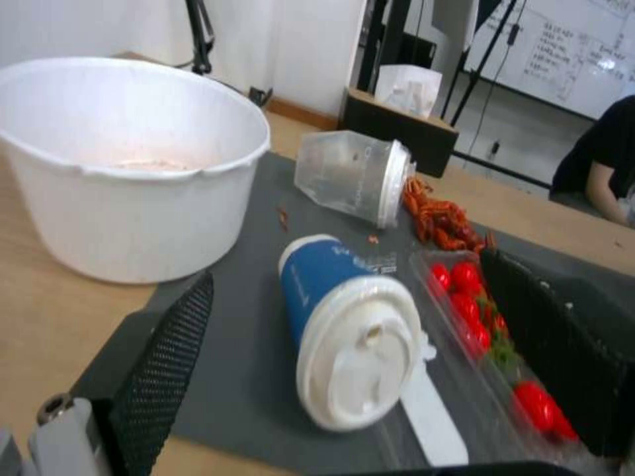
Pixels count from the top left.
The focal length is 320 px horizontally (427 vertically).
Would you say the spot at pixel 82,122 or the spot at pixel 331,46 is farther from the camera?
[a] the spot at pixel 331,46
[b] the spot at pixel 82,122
a
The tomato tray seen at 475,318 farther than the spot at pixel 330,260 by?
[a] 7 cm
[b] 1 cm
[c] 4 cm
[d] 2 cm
a
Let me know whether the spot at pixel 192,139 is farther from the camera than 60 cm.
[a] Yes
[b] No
b
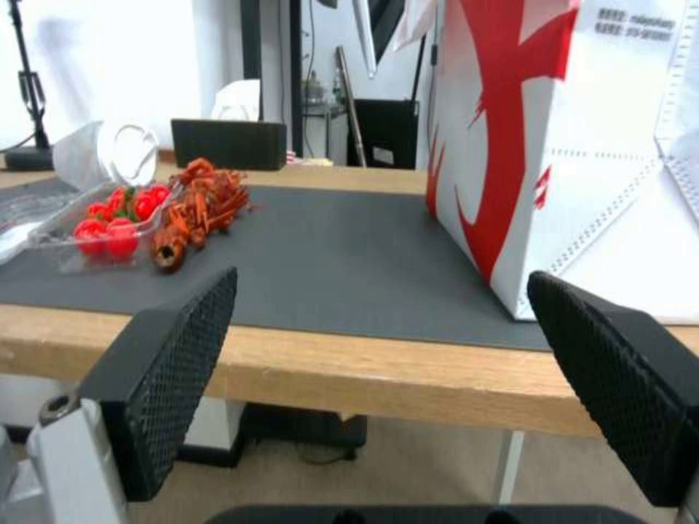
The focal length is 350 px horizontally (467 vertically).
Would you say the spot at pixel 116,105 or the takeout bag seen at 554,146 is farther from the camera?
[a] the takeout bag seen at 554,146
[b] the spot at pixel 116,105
b
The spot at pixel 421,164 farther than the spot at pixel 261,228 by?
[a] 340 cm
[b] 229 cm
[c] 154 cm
b
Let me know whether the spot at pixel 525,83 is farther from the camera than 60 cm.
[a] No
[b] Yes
a
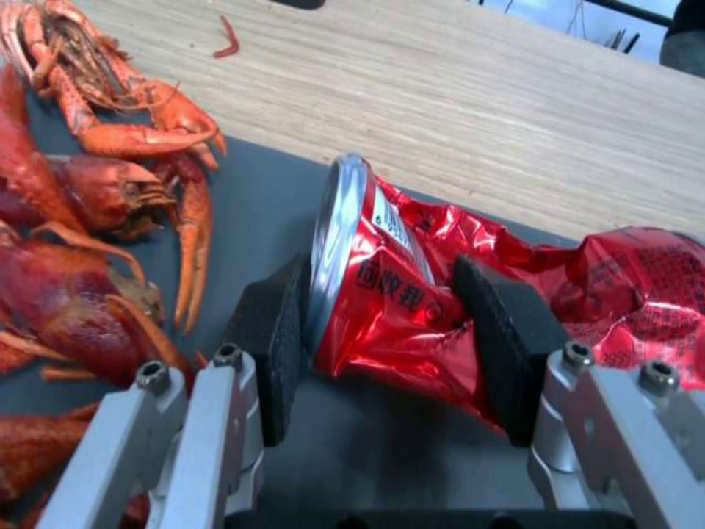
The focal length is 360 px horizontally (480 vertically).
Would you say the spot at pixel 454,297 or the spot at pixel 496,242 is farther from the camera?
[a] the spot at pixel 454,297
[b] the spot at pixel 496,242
b
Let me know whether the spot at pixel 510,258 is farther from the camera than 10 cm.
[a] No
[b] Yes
b
